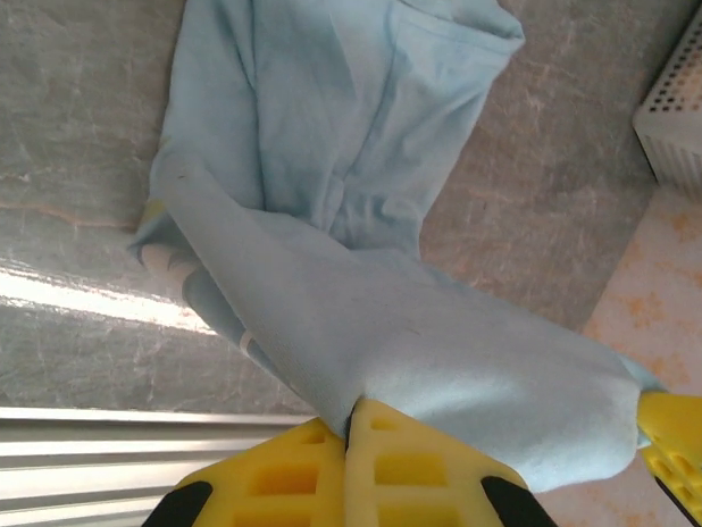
the spot at pixel <252, 389> z-depth (centimeters): 33.3
camera-to-spot at pixel <691, 81> distance (centimeters): 48.2
range to the spot at pixel <674, 478> (centimeters): 21.0
closer one (the spot at pixel <115, 466>, the spot at pixel <14, 469>): spot at pixel <14, 469>
depth order the spot at pixel <38, 180> vs the spot at pixel <642, 124> - farther: spot at pixel <642, 124>
